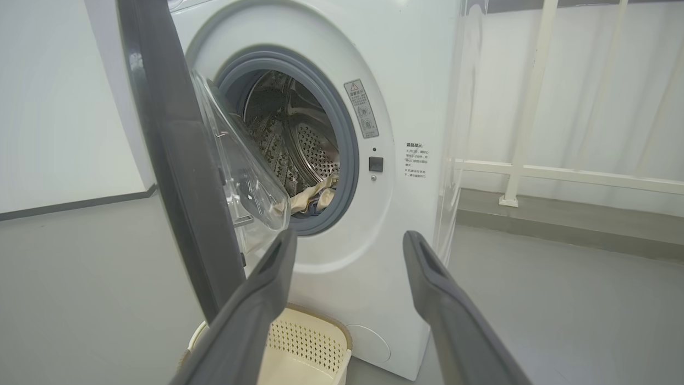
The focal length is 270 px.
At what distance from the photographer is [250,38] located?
0.441m

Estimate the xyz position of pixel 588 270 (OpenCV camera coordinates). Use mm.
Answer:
(806, 252, 847)

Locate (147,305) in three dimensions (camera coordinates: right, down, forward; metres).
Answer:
(-0.598, 0.343, 0.782)

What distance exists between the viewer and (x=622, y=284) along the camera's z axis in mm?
775

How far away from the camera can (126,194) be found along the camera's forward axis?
5.576 feet

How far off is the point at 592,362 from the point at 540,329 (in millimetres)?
117

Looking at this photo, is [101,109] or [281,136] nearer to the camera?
[281,136]

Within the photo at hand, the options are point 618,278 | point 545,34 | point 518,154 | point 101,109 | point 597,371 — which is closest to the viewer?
point 597,371

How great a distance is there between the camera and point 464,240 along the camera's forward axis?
3.419 feet

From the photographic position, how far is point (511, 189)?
115.0 centimetres

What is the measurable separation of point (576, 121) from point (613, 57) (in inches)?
9.06

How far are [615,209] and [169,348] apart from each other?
165.1 cm

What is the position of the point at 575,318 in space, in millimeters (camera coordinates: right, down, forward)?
(616, 331, 670)

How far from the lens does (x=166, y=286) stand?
0.870 metres

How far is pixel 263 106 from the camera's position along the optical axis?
76.5 centimetres

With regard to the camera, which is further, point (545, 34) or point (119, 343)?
point (545, 34)

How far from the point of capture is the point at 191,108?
0.681 ft

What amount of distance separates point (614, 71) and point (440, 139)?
1115 mm

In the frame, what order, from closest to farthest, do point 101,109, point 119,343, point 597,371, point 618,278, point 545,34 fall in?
1. point 597,371
2. point 119,343
3. point 618,278
4. point 545,34
5. point 101,109

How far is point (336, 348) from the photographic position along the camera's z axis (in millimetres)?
536

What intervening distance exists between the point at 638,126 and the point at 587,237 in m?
0.449

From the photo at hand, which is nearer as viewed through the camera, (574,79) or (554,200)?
(574,79)

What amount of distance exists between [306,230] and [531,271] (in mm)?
788
